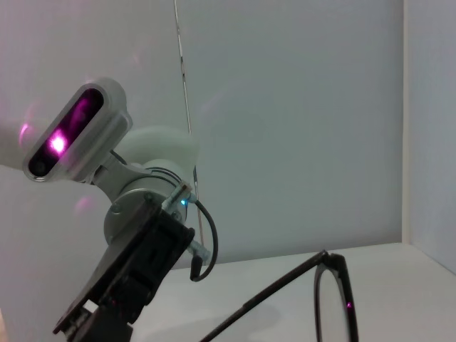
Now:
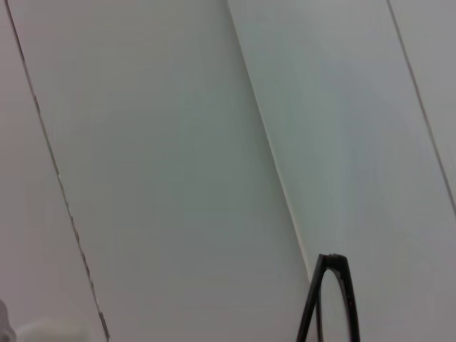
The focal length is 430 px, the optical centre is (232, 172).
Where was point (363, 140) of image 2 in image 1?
out of view
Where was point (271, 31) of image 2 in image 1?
out of view
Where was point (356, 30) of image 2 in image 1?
out of view
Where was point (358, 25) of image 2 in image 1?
out of view
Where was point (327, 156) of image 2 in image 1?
out of view
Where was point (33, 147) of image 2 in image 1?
out of view
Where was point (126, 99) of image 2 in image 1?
out of view
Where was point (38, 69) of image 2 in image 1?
out of view
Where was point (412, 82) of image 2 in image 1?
out of view
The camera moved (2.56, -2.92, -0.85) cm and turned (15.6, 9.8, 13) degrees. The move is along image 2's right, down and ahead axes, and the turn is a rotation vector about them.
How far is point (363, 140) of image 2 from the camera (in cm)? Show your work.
In image 1: out of view, so can't triangulate
Depth by eye ≈ 53.8 cm
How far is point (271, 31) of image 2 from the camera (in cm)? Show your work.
In image 1: out of view, so can't triangulate
Depth by eye ≈ 54.9 cm
